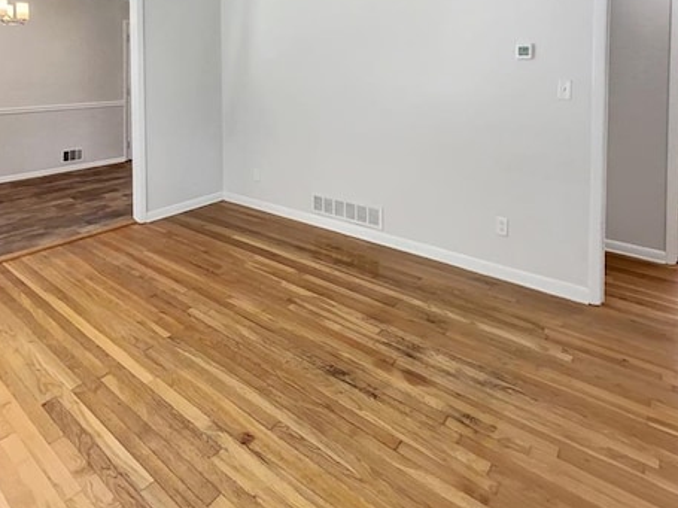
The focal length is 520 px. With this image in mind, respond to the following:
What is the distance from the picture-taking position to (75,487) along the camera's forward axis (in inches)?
71.7

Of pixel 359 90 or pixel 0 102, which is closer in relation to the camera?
pixel 359 90

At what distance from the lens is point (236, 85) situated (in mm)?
5374

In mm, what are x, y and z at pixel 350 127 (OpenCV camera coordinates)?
(100, -1093, 4461)

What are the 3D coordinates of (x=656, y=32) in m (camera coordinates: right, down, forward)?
(2.37, -1.66, 3.88)

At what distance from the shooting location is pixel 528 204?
11.6ft

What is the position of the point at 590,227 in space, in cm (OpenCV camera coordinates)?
(157, -17, 327)

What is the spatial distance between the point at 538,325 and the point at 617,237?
1.74m

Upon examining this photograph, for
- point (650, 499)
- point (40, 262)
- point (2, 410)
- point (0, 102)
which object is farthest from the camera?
point (0, 102)

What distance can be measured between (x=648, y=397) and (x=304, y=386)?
1.55 meters

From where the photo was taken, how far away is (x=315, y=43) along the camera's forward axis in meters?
4.57

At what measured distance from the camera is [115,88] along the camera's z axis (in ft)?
25.3

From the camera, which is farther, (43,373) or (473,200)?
(473,200)

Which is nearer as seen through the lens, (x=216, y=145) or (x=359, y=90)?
(x=359, y=90)

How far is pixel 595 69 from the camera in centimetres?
307

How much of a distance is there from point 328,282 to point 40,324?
5.85 feet

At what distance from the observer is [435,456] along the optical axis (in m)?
2.01

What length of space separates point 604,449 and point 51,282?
11.3 feet

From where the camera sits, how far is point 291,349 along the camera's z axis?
109 inches

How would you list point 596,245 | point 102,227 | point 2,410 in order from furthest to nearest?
point 102,227
point 596,245
point 2,410

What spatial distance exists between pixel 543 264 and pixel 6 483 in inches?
124

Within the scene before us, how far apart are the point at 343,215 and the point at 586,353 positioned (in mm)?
2487

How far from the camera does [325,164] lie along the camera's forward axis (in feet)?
15.6
